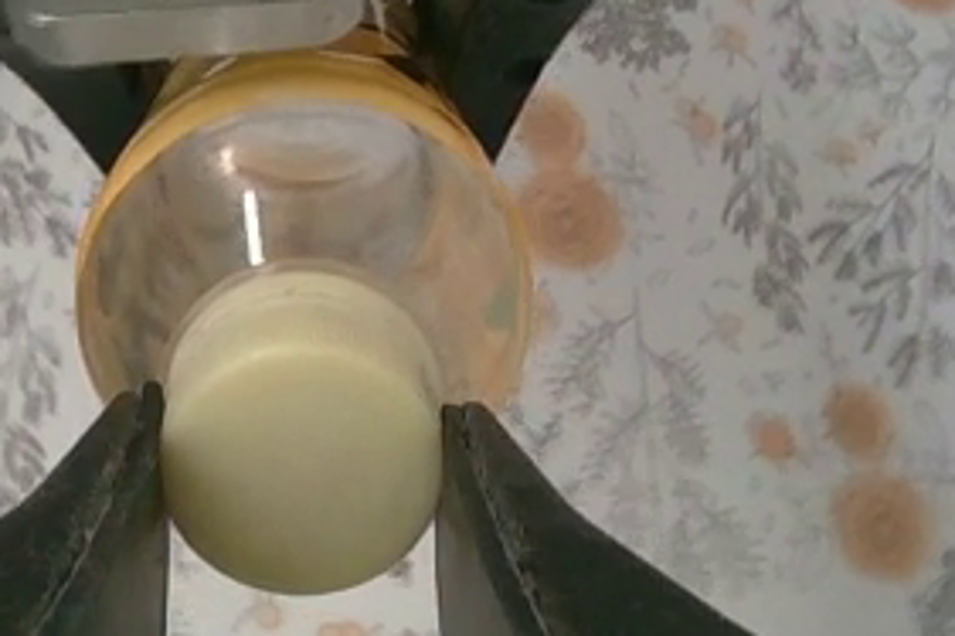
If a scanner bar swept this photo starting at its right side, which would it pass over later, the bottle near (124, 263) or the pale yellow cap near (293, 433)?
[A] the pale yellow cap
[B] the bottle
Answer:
[B]
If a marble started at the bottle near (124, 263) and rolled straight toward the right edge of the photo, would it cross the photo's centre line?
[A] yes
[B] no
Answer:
[A]
